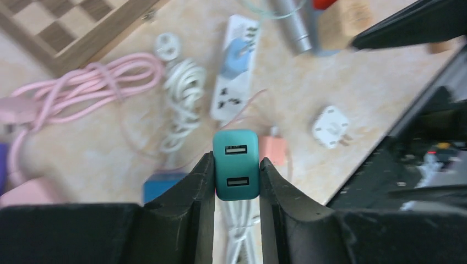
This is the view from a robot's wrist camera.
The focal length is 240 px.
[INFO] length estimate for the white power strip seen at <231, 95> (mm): 160
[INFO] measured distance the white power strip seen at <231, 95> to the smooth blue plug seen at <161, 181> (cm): 15
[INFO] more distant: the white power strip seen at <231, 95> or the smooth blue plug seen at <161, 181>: white power strip
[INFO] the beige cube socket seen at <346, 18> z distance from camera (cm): 34
